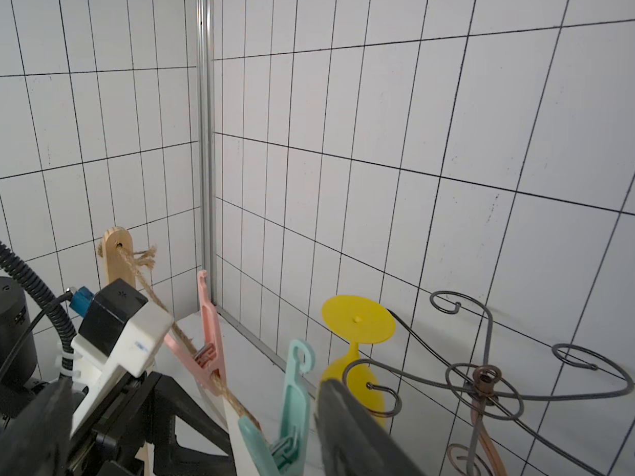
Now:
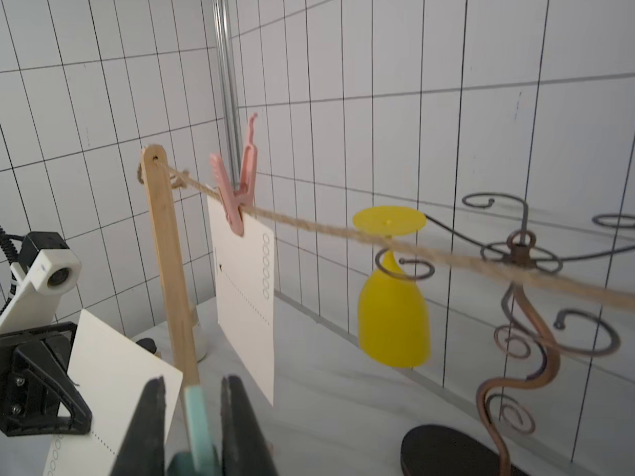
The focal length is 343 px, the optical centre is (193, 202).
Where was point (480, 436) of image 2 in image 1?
out of view
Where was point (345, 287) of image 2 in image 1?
[304, 335]
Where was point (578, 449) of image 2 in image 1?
out of view
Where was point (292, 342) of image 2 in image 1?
[247, 386]
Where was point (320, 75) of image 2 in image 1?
[301, 124]
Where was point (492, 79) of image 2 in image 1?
[471, 175]
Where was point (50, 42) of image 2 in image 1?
[11, 48]
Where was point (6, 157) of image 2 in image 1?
out of view
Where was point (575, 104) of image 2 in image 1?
[548, 221]
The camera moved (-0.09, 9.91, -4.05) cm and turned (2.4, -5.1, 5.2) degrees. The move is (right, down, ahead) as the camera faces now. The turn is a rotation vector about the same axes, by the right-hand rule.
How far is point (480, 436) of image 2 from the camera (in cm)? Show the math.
Same point in image 1: out of view, so can't triangulate
Depth ~ 49.9 cm
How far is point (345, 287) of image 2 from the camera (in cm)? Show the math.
Same point in image 1: (304, 335)
Lens distortion: small, but non-square pixels can throw off triangulation
Depth ~ 74.2 cm
